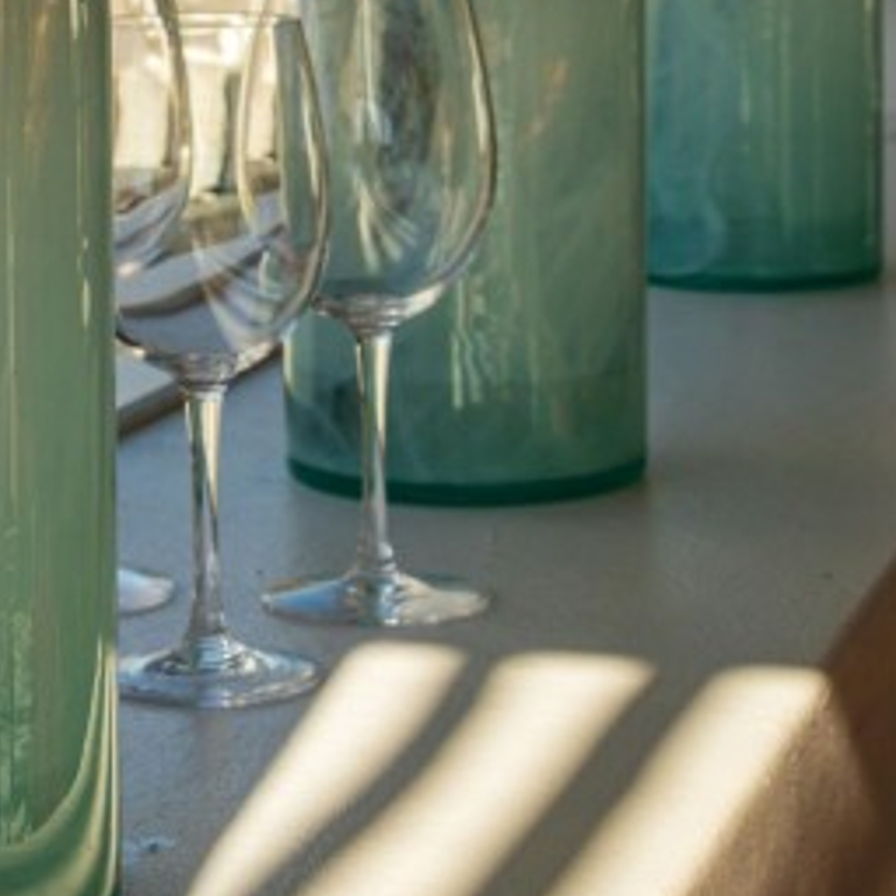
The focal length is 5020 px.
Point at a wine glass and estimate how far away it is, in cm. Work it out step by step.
Location: (229, 309)
Edge pixels: (201, 708), (250, 22)
Span in pixels = √((250 − 201)² + (708 − 22)²) = 688 px
Real span ≈ 20.9 cm
Distance from the camera = focal length × real span / span in pixels = 5020 × 20.9 / 688 = 152.5 cm
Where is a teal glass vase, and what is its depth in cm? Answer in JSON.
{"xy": [551, 99], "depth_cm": 179.5}
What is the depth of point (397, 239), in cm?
161.6
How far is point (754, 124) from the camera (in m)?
2.253
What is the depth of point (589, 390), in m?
1.813
